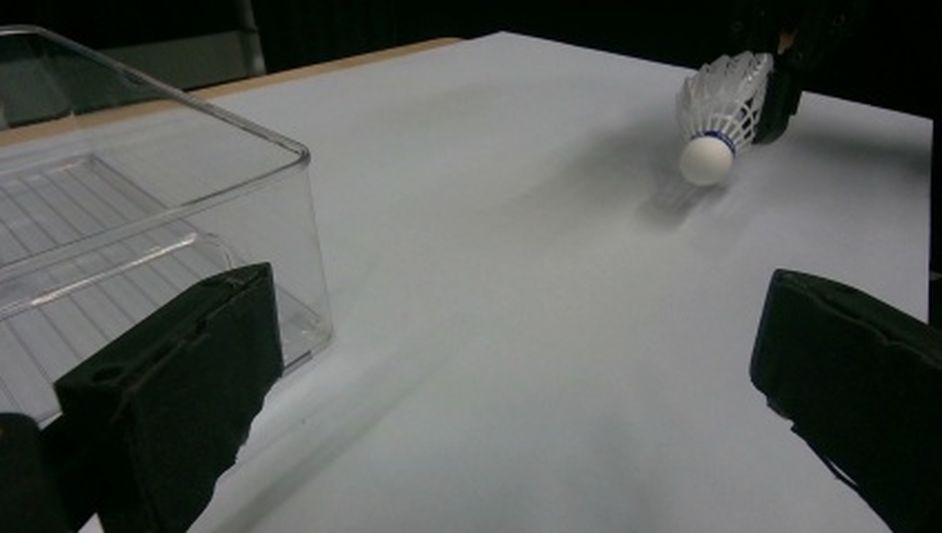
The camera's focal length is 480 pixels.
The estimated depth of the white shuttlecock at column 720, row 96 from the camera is 26.9 centimetres.
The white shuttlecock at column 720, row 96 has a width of 4.4 centimetres.
